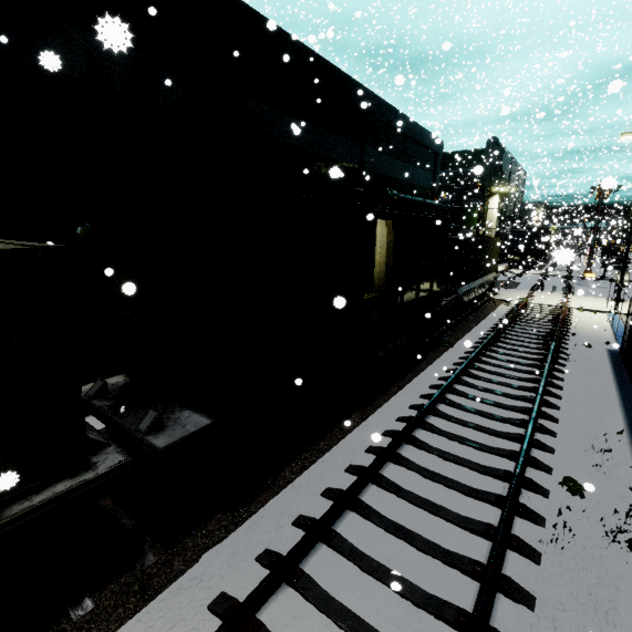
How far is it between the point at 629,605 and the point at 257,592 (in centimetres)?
456

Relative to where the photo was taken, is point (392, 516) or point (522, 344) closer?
point (392, 516)

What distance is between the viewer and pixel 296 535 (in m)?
5.24

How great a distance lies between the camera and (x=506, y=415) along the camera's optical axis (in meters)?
8.90

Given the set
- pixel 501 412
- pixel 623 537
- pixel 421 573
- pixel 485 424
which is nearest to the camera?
pixel 421 573

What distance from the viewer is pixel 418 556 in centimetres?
503

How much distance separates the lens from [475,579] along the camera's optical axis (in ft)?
15.4

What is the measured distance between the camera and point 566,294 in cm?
2610

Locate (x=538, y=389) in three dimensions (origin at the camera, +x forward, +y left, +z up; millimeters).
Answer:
(10112, -6159, -2005)

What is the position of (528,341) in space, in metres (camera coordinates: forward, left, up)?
(14.83, -8.69, -1.01)

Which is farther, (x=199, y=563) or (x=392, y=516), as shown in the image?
(x=392, y=516)

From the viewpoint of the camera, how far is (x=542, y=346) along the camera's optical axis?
45.9 ft

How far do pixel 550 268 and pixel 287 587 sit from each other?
13.8m

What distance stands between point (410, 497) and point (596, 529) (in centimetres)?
279

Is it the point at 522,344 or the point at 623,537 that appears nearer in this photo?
the point at 623,537

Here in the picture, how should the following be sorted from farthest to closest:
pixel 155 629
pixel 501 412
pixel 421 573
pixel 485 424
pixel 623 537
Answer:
pixel 501 412 → pixel 485 424 → pixel 623 537 → pixel 421 573 → pixel 155 629

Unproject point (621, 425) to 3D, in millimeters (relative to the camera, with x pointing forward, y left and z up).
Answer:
(8858, -7331, -2614)

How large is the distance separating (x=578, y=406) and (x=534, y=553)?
238 inches

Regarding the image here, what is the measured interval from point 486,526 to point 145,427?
5154 millimetres

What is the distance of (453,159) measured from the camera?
47.1 m

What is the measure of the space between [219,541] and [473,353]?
33.0 ft

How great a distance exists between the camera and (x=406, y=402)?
9.49 m

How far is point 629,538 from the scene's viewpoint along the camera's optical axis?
5438 millimetres
